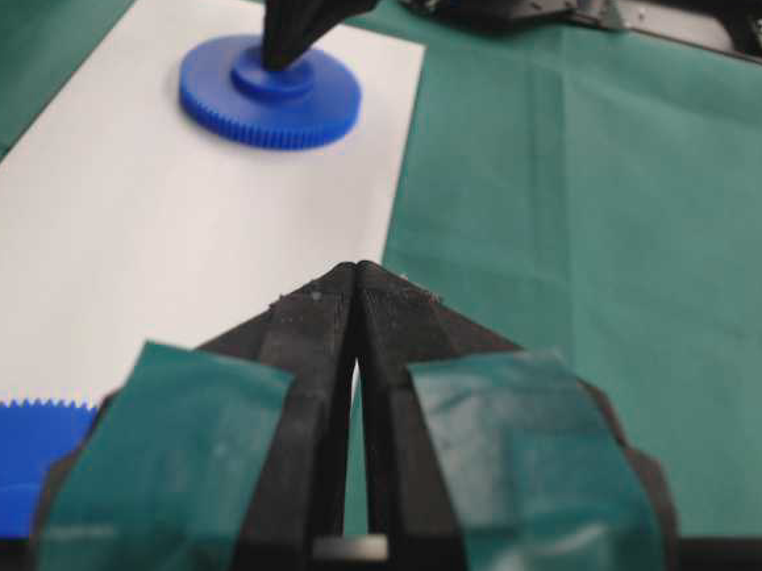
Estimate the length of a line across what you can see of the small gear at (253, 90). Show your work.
Physical size ≈ 11.5 cm
Endpoints: (180, 75), (357, 112)
Apparent size = √((357 − 180)² + (112 − 75)²) = 181 px
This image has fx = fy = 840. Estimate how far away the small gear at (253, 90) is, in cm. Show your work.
Depth = focal length × physical size ÷ apparent size = 840 × 11.5 ÷ 181 = 53.4 cm
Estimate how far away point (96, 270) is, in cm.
41.4
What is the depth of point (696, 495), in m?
0.378
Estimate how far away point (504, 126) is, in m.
0.592
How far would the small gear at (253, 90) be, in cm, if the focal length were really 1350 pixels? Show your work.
Depth = focal length × physical size ÷ apparent size = 1350 × 11.5 ÷ 181 = 85.8 cm
